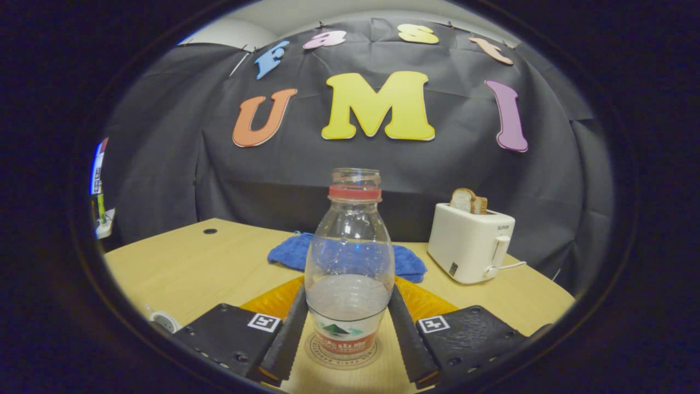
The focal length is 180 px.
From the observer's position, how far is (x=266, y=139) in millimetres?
607

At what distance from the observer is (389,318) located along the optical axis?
20.4cm

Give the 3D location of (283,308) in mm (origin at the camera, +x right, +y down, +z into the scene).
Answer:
(-43, 76, 85)

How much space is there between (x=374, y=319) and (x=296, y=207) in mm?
539

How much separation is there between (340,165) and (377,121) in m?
0.20

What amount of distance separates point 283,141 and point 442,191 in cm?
57.5

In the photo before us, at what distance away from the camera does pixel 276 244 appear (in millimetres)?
466

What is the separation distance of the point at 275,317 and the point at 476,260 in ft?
1.13

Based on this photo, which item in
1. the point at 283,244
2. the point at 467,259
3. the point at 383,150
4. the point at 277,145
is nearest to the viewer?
the point at 467,259

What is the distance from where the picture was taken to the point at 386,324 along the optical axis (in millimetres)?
192

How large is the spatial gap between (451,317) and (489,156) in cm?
54.3

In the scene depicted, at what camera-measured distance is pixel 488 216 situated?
27.0cm

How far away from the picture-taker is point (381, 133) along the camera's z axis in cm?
49.2

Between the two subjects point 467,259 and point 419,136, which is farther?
point 419,136

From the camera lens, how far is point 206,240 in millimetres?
403

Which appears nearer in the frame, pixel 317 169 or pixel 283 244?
pixel 283 244

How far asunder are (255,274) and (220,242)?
0.758 ft

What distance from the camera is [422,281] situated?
12.26 inches

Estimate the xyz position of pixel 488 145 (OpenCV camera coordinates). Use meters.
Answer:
(0.414, -0.194, 0.388)

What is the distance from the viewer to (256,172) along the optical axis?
0.62 meters

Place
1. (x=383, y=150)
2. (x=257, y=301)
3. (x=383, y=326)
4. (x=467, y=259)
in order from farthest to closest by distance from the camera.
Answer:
(x=383, y=150) > (x=467, y=259) > (x=383, y=326) > (x=257, y=301)

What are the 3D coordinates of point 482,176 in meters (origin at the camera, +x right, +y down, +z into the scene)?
(0.390, -0.087, 0.419)

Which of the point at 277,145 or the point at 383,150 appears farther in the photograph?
the point at 277,145
